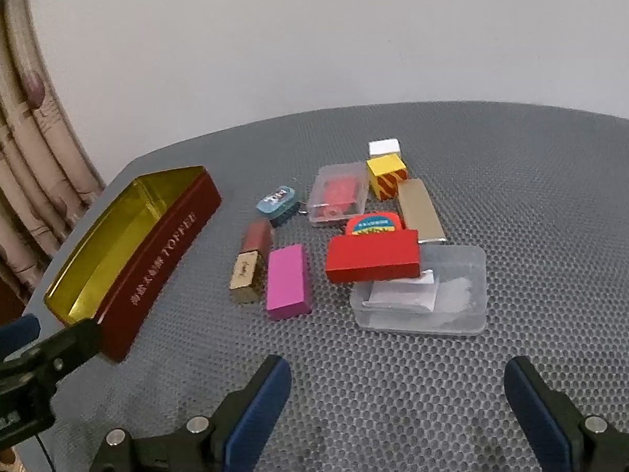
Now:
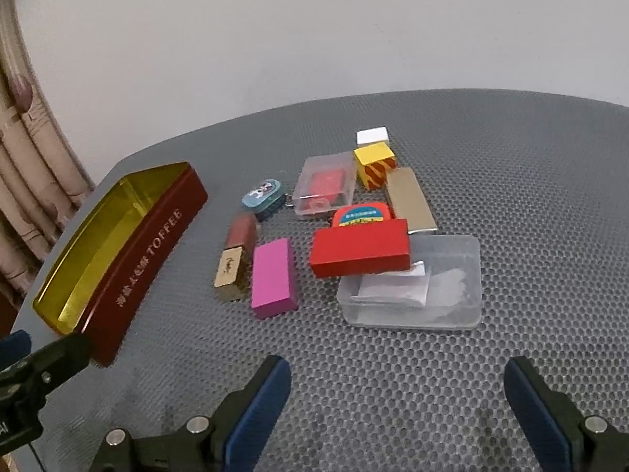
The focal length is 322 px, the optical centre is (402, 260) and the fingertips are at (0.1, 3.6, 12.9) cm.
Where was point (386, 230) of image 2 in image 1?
[397, 240]
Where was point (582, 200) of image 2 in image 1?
[585, 213]
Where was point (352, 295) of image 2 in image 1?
[363, 300]
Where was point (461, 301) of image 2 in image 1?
[466, 308]
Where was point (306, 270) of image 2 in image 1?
[319, 275]
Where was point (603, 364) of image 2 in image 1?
[600, 370]
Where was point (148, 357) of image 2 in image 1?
[159, 356]
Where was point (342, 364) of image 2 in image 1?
[353, 365]
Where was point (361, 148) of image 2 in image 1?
[373, 159]
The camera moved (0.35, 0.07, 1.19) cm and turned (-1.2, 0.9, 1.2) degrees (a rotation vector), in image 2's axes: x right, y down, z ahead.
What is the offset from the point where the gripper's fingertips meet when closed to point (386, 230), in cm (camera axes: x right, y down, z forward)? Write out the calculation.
In image 1: (397, 240)
Lens distortion: small
Without the rotation = (397, 240) rotated by (1.2, -0.9, -1.2) degrees = (391, 233)
Disparity in x = 391 − 386 = 5 px, too small to triangulate
Depth ≈ 19.8 cm
Right of the camera = (x − centre x) × depth / focal length = (386 − 402) × 19.8 / 322 = -1.0 cm
Down from the camera = (y − centre y) × depth / focal length = (230 − 260) × 19.8 / 322 = -1.8 cm
From the fingertips = (right, down, depth) − fingertips = (-1.0, -1.8, 19.8) − (0.1, 3.6, 12.9) = (-1.1, -5.4, 6.9) cm
If I closed now, would that point be between the fingertips? no
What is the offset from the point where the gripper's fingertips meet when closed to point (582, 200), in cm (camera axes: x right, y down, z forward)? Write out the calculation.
In image 1: (585, 213)
Lens distortion: too large to triangulate
Depth ≈ 25.9 cm
Right of the camera ≈ 16.6 cm
Down from the camera ≈ -5.6 cm
From the fingertips = (right, down, depth) − fingertips = (16.6, -5.6, 25.9) − (0.1, 3.6, 12.9) = (16.5, -9.2, 13.0) cm
If I closed now, would that point be between the fingertips? no
